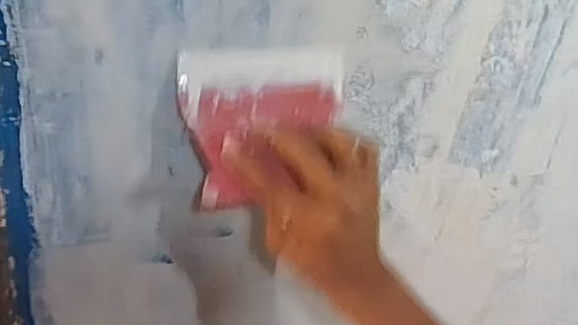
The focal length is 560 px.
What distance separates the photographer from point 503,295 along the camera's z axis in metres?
0.634

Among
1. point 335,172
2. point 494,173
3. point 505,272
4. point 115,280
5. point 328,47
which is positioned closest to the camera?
point 335,172

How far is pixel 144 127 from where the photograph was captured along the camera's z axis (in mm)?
409

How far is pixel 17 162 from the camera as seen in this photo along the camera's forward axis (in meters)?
0.393

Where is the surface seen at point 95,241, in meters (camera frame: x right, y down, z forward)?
(-0.155, 0.063, 0.443)

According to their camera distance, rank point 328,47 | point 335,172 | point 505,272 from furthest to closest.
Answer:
point 505,272
point 328,47
point 335,172

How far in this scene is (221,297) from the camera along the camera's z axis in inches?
19.91

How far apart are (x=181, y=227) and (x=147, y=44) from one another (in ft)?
0.511

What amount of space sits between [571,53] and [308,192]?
300mm

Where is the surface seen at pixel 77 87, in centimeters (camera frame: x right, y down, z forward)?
(-14.7, -5.2, 38.2)

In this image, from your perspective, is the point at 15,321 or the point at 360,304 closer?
the point at 360,304

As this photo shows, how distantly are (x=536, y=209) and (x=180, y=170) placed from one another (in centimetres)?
38.0

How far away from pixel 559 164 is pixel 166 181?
1.285 ft

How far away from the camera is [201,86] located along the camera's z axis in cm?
39.3

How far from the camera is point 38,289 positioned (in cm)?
44.6

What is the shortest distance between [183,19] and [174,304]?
0.254 meters

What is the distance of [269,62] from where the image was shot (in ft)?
1.332

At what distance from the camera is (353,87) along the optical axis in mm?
448

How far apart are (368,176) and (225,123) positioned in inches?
4.26

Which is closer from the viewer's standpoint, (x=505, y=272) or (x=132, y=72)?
(x=132, y=72)

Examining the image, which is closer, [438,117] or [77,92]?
[77,92]

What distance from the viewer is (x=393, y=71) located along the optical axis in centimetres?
45.2

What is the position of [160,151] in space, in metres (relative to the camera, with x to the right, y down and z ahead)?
(-0.098, -0.009, 0.421)
